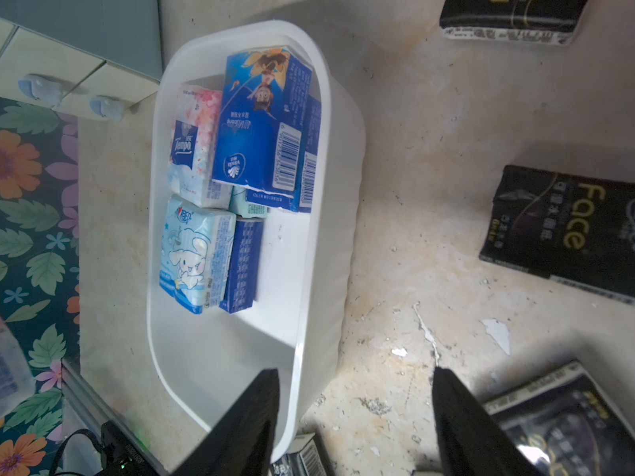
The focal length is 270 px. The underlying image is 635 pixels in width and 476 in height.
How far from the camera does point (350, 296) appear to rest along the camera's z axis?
19.6 centimetres

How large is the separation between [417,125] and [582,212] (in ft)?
0.311

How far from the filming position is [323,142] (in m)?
0.128

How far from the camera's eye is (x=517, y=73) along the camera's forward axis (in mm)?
129

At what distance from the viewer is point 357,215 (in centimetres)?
19.0

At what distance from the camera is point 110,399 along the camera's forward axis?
0.474 m

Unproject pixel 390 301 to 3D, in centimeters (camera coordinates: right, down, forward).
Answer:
(5.1, 4.0, 17.8)

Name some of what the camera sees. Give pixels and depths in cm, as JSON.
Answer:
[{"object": "pocket tissues", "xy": [262, 119], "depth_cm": 15.1}]

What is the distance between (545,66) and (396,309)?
150mm

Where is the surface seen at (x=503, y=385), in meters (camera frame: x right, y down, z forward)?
(0.105, 0.078, 0.142)

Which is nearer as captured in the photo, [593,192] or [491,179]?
[593,192]

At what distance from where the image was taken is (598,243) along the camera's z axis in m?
0.098

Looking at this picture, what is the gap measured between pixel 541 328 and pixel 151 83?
0.410 metres

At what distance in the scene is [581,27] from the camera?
0.113 metres

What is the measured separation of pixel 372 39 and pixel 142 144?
31.9 cm

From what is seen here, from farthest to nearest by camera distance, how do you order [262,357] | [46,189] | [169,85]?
[46,189]
[262,357]
[169,85]

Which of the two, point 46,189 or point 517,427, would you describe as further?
point 46,189

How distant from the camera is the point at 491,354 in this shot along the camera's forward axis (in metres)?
0.144
